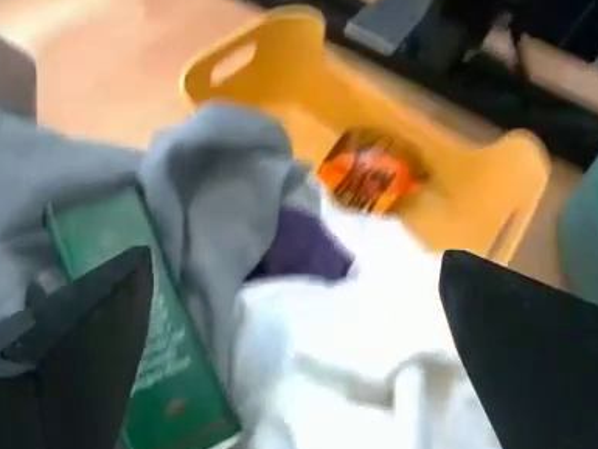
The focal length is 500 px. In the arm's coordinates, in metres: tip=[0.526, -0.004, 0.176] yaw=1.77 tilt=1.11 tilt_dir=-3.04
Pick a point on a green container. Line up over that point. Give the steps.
Green container: pixel (180, 421)
Going straight down, the gripper lands at: (231, 389)
Error right in the picture ≈ -0.017 m
Error up in the picture ≈ -0.019 m
Picture right, in the arm's axes = (cos(yaw), sin(yaw)) = (cos(1.77), sin(1.77)) = (-0.198, 0.980)
Picture up, in the arm's axes = (-sin(yaw), cos(yaw)) = (-0.980, -0.198)
Move = error right · picture right + error up · picture up = -0.017 · (-0.198, 0.980) + (-0.019) · (-0.980, -0.198) = (0.022, -0.013) m
New position = tip + move = (0.526, -0.004) + (0.022, -0.013) = (0.548, -0.017) m
Distance to move = √(0.022² + (-0.013)²) = 0.026 m
Lined up to begin with (within 0.02 m)? 0.026 ≥ 0.02, so no
